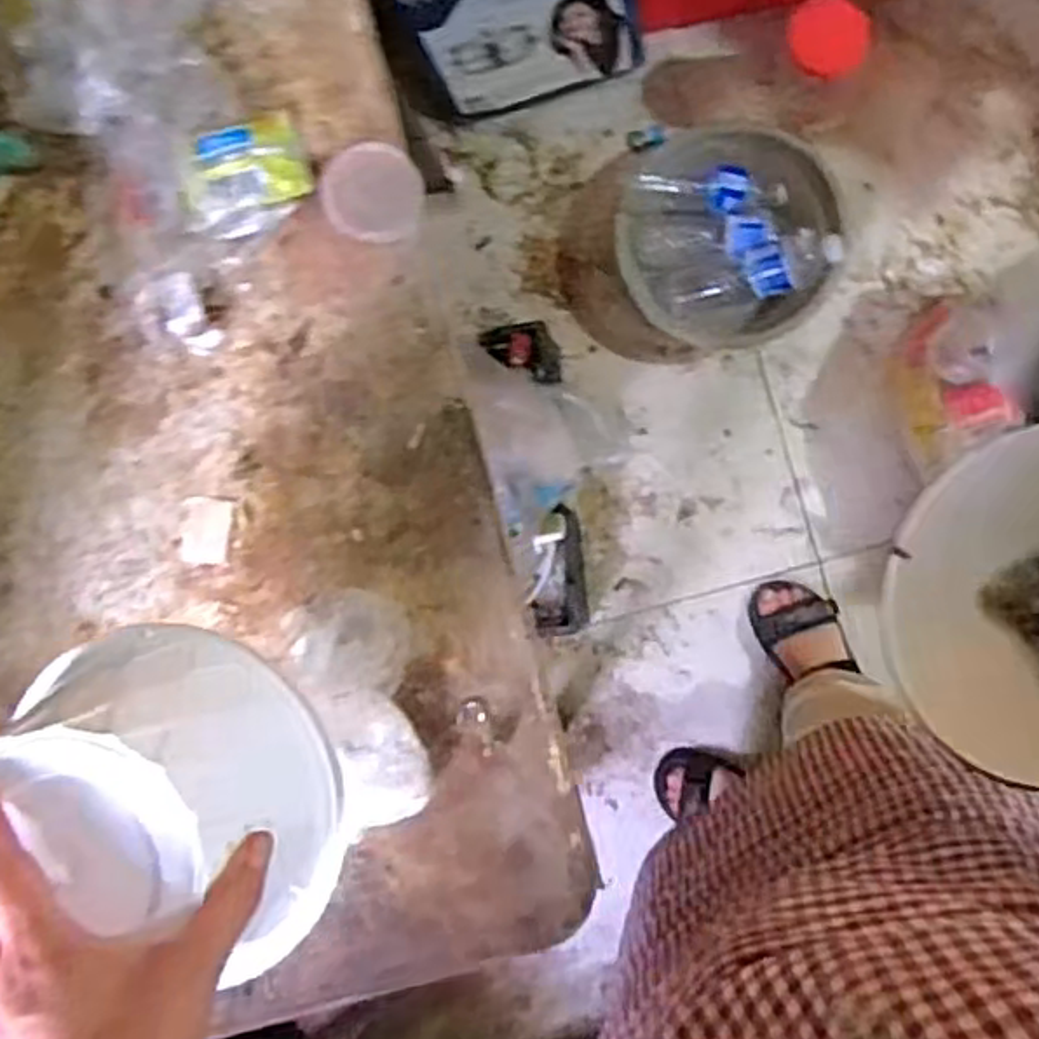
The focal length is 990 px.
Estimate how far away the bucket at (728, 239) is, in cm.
128.3
